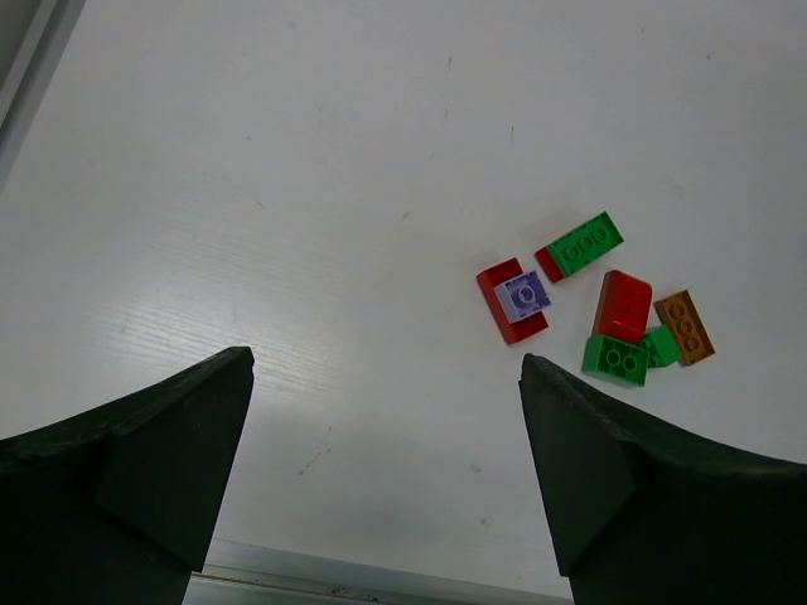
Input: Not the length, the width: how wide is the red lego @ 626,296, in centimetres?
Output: 3.9 cm
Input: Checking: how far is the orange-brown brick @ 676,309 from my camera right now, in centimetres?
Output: 45.0 cm
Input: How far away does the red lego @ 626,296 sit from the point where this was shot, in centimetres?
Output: 41.7 cm
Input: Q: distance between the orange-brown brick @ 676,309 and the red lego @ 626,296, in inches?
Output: 2.8 in
